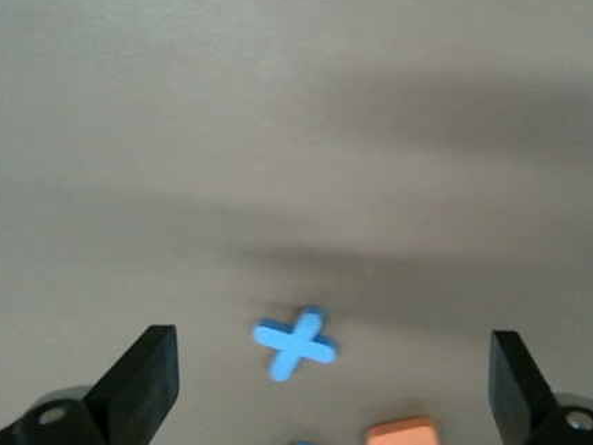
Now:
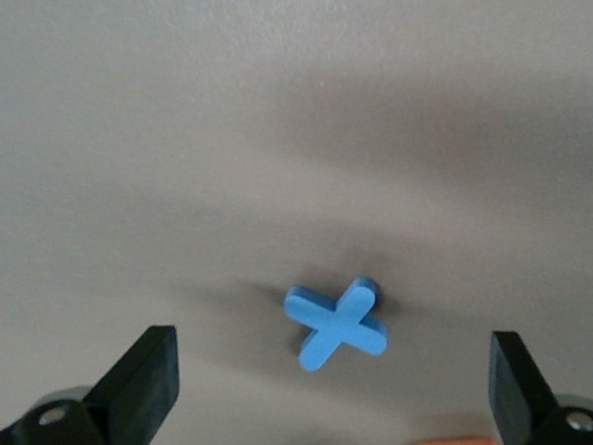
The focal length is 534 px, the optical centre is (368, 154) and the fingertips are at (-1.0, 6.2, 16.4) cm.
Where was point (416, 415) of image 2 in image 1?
[367, 404]
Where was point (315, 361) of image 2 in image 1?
[281, 373]
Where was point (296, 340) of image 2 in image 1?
[266, 361]
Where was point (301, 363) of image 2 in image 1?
[271, 375]
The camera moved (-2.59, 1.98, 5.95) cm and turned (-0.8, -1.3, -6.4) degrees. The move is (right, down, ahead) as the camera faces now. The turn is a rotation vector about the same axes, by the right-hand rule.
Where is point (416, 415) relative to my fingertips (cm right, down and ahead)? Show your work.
Match in image 1: (367, 404)
Lens distortion: small
With the camera's turn undone = (367, 404) rotated by (0.8, 1.3, 6.4) degrees = (352, 394)
Shift in x = 352 − 416 = -64 px
Pixels from centre = 352 − 368 = -16 px
Depth = (focal length × move right − pixels from centre × move ahead) ÷ shift = (534 × (-2.59) − (-16) × 5.95) ÷ (-64) = (-1383.06 − (-95.2)) ÷ (-64) = -1287.86 ÷ (-64) = 20.1 cm
Right of the camera = (x − centre x) × depth ÷ focal length = (416 − 368) × 20.1 ÷ 534 = 1.8 cm
Down from the camera = (y − centre y) × depth ÷ focal length = (415 − 154) × 20.1 ÷ 534 = 9.8 cm
From the fingertips = (right, down, depth) − fingertips = (1.8, 9.8, 20.1) − (-1.0, 6.2, 16.4) = (2.8, 3.6, 3.7) cm
Would closing now pinch that exact spot? no
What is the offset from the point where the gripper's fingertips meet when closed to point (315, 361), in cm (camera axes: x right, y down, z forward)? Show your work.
Match in image 1: (281, 373)
Lens distortion: small
With the camera's turn undone = (281, 373) rotated by (0.8, 1.3, 6.4) degrees = (271, 353)
Shift in x = 271 − 315 = -44 px
Pixels from centre = 271 − 368 = -97 px
Depth = (focal length × move right − pixels from centre × move ahead) ÷ shift = (534 × (-2.59) − (-97) × 5.95) ÷ (-44) = (-1383.06 − (-577.15)) ÷ (-44) = -805.91 ÷ (-44) = 18.3 cm
Right of the camera = (x − centre x) × depth ÷ focal length = (315 − 368) × 18.3 ÷ 534 = -1.8 cm
Down from the camera = (y − centre y) × depth ÷ focal length = (361 − 154) × 18.3 ÷ 534 = 7.1 cm
From the fingertips = (right, down, depth) − fingertips = (-1.8, 7.1, 18.3) − (-1.0, 6.2, 16.4) = (-0.8, 0.9, 1.9) cm
Would closing now pinch that exact spot? no
